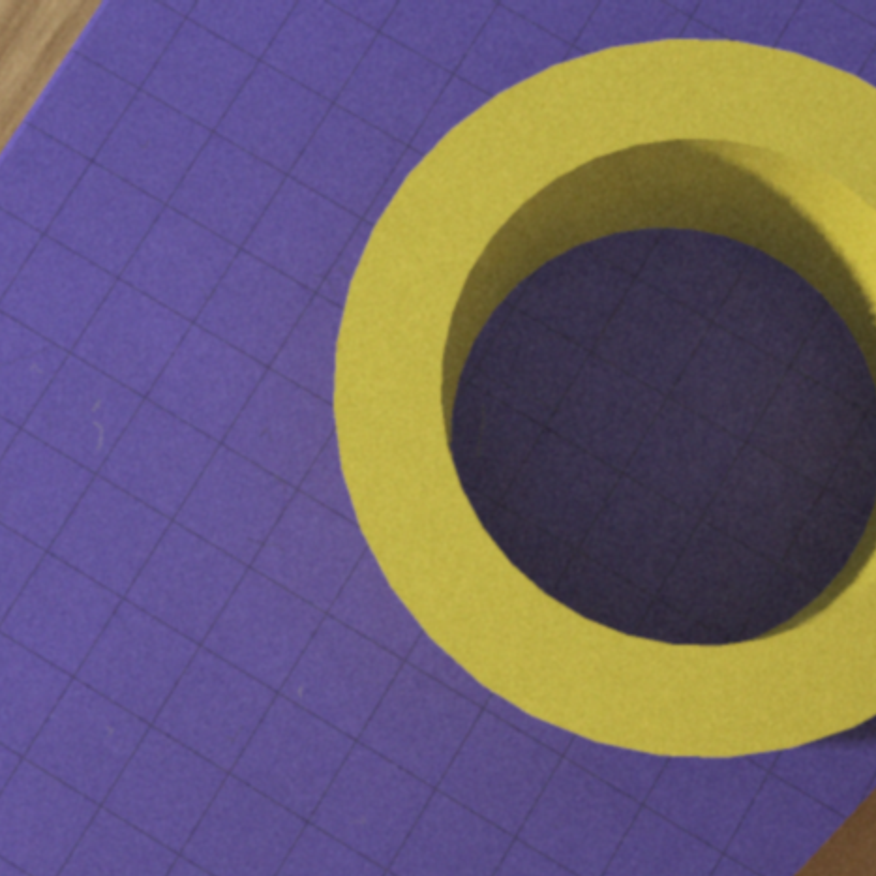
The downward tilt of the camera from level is 81°.
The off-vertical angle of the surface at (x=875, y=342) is 0°.
